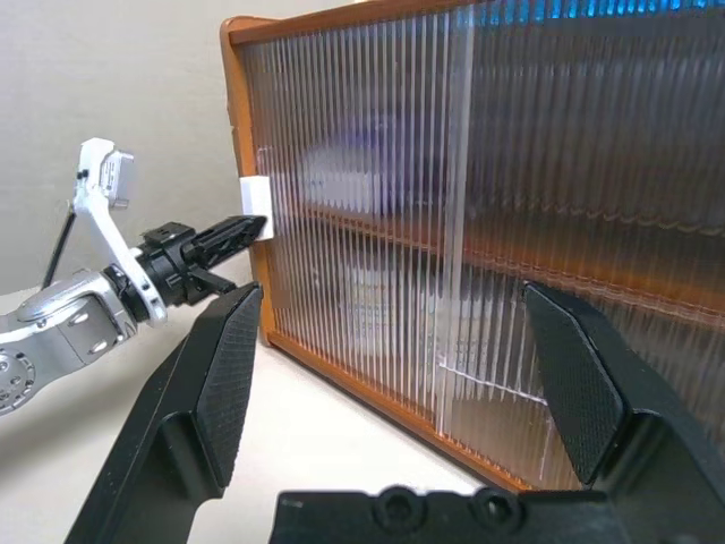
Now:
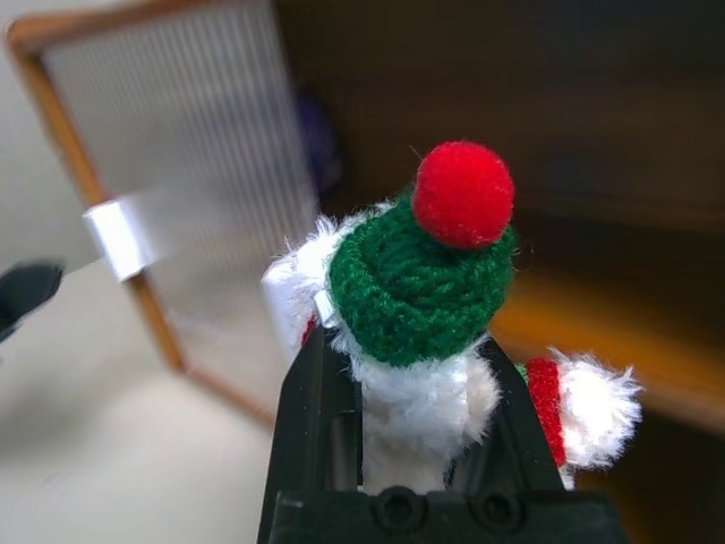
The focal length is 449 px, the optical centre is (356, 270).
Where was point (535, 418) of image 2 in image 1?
on the gripper
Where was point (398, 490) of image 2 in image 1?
on the gripper
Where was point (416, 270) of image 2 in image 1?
moved
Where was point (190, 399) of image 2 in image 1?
[288, 369]
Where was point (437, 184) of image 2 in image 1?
moved
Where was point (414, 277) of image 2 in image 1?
moved
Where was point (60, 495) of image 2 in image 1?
hidden
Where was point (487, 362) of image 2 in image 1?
on the gripper
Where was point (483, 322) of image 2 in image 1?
on the gripper
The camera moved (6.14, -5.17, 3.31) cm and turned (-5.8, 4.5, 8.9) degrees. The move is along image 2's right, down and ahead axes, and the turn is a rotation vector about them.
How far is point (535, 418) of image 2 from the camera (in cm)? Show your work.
Match in image 1: it moves with the camera, so can't triangulate
Depth by eye ≈ 7.4 cm
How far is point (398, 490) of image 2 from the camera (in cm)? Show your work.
Match in image 1: it moves with the camera, so can't triangulate
Depth by eye ≈ 6.1 cm
